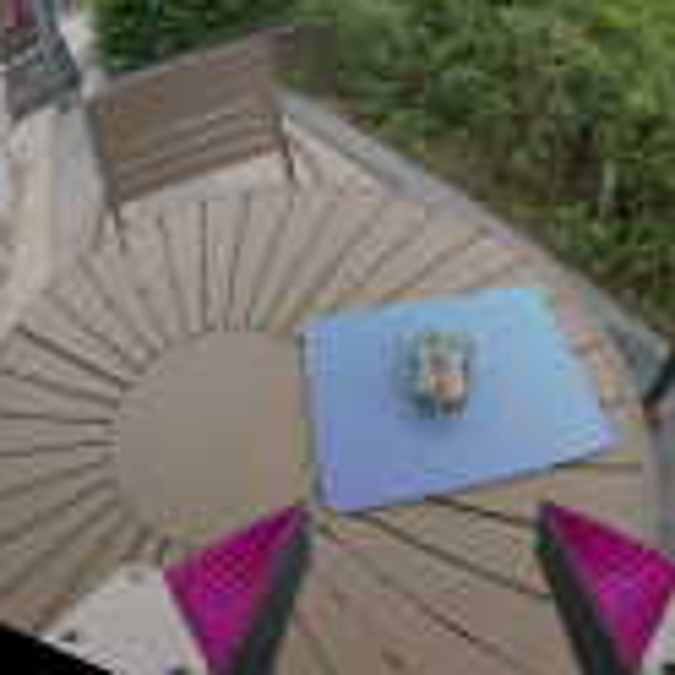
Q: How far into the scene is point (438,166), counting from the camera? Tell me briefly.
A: 2.02 m or so.
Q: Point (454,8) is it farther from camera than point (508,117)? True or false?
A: True.
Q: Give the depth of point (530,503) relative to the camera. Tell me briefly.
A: 0.35 m, roughly.
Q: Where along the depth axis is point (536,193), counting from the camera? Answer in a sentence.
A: It's 1.67 m away.
